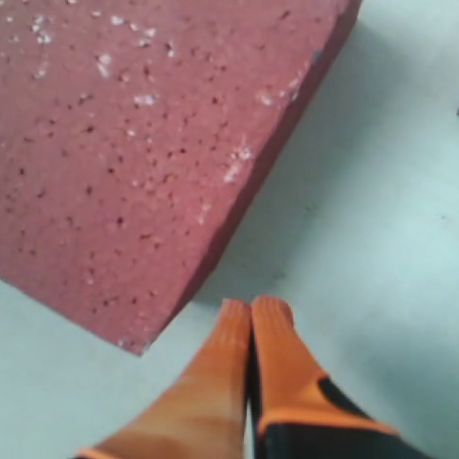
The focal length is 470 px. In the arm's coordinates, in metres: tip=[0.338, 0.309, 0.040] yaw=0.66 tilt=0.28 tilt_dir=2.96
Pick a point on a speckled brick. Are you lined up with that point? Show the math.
Speckled brick: pixel (121, 128)
Where the gripper would land: (278, 277)
Error right in the picture ≈ -0.035 m
Error up in the picture ≈ 0.051 m
Picture right, in the arm's axes = (cos(yaw), sin(yaw)) = (cos(0.66), sin(0.66)) = (0.790, 0.613)
Picture up, in the arm's axes = (-sin(yaw), cos(yaw)) = (-0.613, 0.790)
Move = error right · picture right + error up · picture up = -0.035 · (0.790, 0.613) + 0.051 · (-0.613, 0.790) = (-0.059, 0.019) m
New position = tip + move = (0.338, 0.309) + (-0.059, 0.019) = (0.279, 0.328) m
Length of the move = √((-0.059)² + 0.019²) = 0.062 m
Lined up (within 0.02 m)? 0.062 ≥ 0.02, so no
